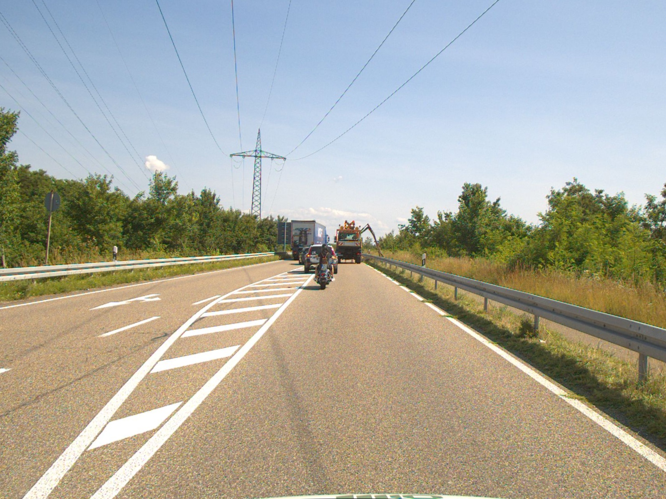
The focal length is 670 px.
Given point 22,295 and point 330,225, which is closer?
point 22,295

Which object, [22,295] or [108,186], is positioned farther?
[108,186]

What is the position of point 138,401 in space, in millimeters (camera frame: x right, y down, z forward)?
(-1880, 1409, 6580)

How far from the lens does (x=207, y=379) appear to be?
782 cm

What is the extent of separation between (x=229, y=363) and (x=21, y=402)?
2679 mm

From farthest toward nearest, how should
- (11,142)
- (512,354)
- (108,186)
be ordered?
1. (108,186)
2. (11,142)
3. (512,354)

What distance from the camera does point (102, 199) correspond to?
39751mm

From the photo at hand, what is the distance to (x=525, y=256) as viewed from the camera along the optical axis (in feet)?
88.1

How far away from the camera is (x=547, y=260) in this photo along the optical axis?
28203 mm

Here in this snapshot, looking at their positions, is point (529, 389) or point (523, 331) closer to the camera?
point (529, 389)

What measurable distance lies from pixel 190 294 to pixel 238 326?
8.03 metres

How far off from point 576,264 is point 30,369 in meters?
23.2

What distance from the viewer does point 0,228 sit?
23.3 metres

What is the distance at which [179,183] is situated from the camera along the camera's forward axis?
47.4 metres

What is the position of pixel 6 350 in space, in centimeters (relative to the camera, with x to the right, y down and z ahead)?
(-459, 135, 959)

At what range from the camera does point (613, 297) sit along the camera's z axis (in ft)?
51.5

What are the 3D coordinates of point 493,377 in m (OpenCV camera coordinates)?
(1.89, 1.44, 7.87)

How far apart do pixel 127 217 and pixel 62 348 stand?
1507 inches

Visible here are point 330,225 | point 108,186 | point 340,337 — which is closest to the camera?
point 340,337

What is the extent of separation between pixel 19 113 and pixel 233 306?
12264mm

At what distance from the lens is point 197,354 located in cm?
942

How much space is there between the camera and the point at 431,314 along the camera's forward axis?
15.1 m

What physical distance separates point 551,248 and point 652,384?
23.2 m
